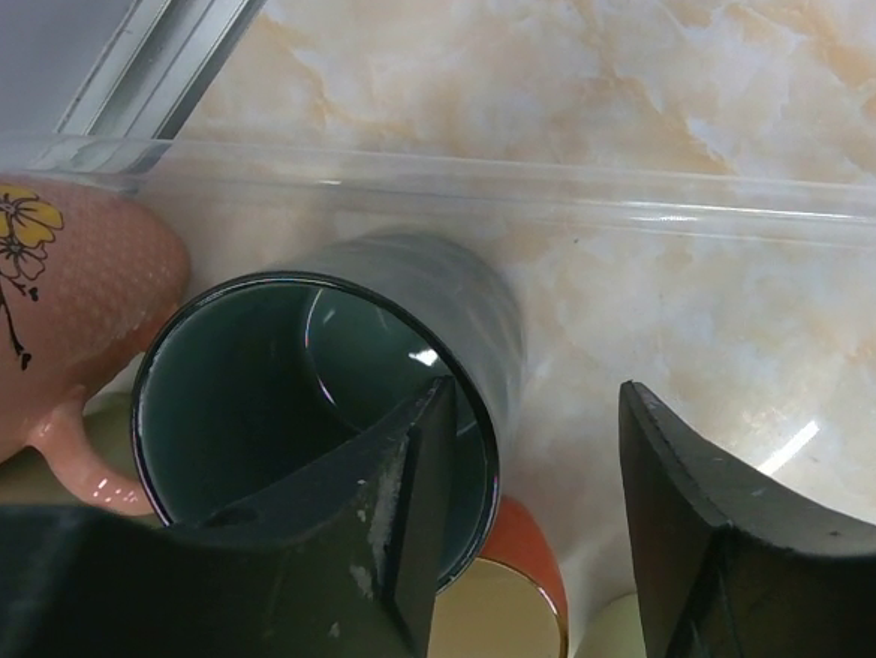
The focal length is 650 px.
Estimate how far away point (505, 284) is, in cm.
22.5
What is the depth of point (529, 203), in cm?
21.7
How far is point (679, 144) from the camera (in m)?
0.21
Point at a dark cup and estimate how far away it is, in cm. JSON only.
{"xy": [298, 351], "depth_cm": 22.6}
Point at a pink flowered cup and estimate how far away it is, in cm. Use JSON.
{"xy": [38, 269], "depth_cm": 15.7}
